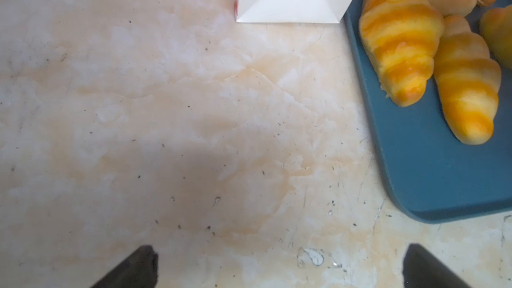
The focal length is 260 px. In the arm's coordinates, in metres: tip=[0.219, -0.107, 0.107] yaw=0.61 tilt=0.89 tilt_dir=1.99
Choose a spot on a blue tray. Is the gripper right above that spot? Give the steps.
Blue tray: pixel (446, 180)
Going straight down, the gripper lands at: (244, 247)
Error right in the picture: about 0.188 m
Error up in the picture: about 0.052 m
Picture right, in the arm's axes = (cos(yaw), sin(yaw)) = (cos(0.61), sin(0.61)) = (0.820, 0.573)
Picture up, in the arm's axes = (-sin(yaw), cos(yaw)) = (-0.573, 0.820)
Move = error right * picture right + error up * picture up = 0.188 * (0.820, 0.573) + 0.052 * (-0.573, 0.820) = (0.124, 0.150) m
Goal = tip + move = (0.219, -0.107) + (0.124, 0.150) = (0.343, 0.043) m
Distance to move = sqrt(0.124^2 + 0.150^2) = 0.195 m
Lined up (within 0.02 m)? 0.195 >= 0.02, so no
